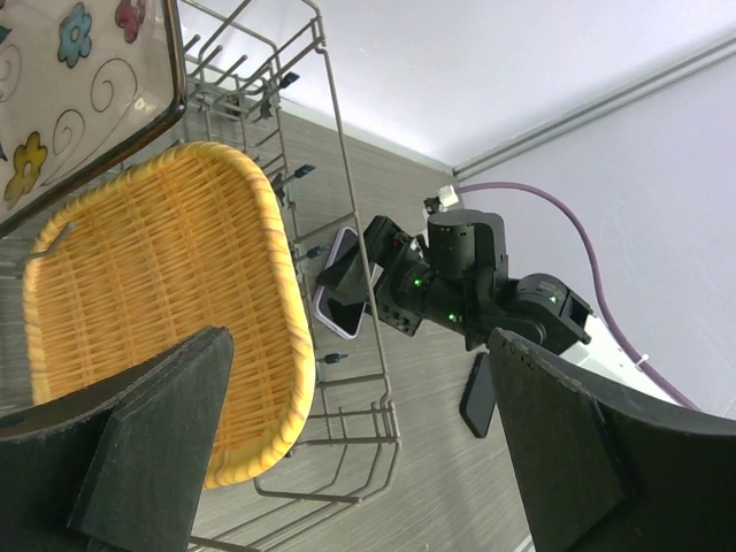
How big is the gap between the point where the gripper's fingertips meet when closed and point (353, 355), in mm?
445

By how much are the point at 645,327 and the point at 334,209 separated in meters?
0.574

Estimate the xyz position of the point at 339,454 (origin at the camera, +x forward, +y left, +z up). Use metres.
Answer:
(0.523, 0.034, -0.205)

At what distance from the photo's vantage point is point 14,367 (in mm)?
318

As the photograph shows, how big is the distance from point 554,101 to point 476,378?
51.5cm

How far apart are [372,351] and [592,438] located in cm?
54.1

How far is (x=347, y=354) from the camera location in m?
0.567

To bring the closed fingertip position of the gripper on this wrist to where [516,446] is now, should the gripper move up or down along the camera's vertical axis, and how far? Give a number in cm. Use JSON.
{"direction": "down", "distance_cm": 2.7}

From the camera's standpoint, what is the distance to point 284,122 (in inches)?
24.12

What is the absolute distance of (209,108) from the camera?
0.504 m

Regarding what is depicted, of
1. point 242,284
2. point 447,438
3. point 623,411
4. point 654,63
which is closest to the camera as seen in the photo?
point 623,411

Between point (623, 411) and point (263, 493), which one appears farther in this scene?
point (263, 493)

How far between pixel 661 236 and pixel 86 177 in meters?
0.839

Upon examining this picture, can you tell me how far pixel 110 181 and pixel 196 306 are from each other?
98 millimetres

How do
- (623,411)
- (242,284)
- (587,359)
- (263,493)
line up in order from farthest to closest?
1. (263,493)
2. (587,359)
3. (242,284)
4. (623,411)

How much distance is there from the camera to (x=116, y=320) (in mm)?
293

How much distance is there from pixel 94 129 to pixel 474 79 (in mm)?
598

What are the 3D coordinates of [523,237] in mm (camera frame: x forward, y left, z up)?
(920, -316, 84)

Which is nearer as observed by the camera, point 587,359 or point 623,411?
point 623,411

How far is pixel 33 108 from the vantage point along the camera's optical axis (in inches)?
10.64

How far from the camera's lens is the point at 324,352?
550 mm

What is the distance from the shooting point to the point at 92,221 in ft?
0.970

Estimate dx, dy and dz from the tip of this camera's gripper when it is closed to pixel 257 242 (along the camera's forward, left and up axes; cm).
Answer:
(10.3, 5.9, 3.8)

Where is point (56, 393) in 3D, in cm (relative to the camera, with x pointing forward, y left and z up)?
(29.0, 20.3, -7.5)

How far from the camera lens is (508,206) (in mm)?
944

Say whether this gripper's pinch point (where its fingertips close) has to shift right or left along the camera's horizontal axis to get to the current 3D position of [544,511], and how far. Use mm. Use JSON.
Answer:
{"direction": "right", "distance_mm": 44}

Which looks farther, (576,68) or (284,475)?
(576,68)
